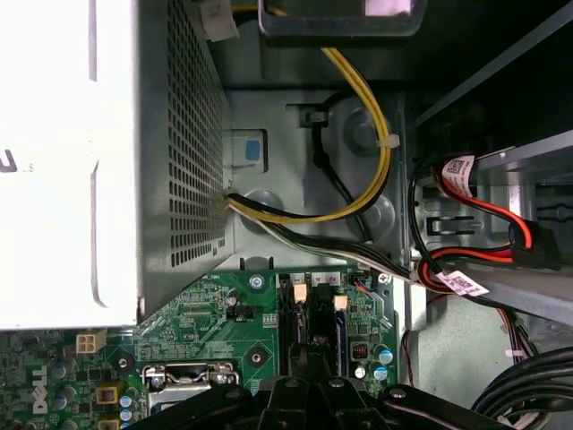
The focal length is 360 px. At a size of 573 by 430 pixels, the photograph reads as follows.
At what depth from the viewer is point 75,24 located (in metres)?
0.061

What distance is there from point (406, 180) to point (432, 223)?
0.030 meters

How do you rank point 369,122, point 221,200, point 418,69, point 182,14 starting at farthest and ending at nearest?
1. point 369,122
2. point 418,69
3. point 221,200
4. point 182,14

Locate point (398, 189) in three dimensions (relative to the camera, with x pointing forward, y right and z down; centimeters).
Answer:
(21.7, 6.9, -1.9)

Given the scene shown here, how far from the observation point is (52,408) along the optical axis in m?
0.197

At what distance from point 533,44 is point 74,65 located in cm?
13.5

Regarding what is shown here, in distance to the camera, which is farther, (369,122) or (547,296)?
(369,122)

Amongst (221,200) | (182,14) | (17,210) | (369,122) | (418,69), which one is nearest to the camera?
(17,210)

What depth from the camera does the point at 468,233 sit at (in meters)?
0.213

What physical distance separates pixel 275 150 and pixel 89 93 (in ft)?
0.522

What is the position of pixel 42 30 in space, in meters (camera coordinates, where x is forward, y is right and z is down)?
(0.061, -0.042, -0.033)

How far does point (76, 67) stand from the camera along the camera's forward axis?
61mm

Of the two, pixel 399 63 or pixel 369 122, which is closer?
pixel 399 63

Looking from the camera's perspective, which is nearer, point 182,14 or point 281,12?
point 281,12

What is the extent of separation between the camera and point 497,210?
0.137 meters

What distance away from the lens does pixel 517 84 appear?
4.93 inches

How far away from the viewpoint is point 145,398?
0.643ft

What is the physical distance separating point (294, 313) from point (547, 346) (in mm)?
123

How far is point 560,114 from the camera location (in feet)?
0.353

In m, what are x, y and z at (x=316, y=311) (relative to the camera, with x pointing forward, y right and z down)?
(0.196, 0.017, 0.050)

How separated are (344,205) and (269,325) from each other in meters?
0.084

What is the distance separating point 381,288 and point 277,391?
12.5 centimetres

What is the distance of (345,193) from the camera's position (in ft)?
0.703
